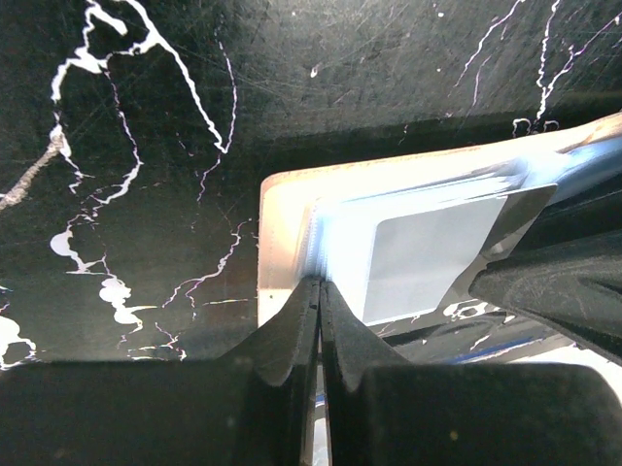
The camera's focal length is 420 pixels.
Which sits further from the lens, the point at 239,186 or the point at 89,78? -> The point at 239,186.
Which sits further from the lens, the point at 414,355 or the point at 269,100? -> The point at 414,355.
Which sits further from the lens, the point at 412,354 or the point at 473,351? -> The point at 473,351.
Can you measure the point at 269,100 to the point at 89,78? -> 3 centimetres.
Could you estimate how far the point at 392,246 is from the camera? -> 14 centimetres.
